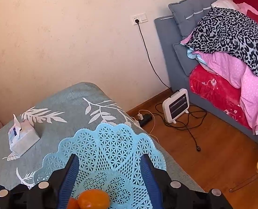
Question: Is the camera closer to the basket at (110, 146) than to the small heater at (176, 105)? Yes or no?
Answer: yes

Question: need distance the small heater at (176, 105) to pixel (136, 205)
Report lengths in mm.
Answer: 1162

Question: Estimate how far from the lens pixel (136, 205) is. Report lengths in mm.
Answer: 154

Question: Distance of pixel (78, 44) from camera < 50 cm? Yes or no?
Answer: no

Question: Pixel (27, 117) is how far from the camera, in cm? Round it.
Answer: 45

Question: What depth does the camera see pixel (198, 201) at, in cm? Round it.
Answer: 6

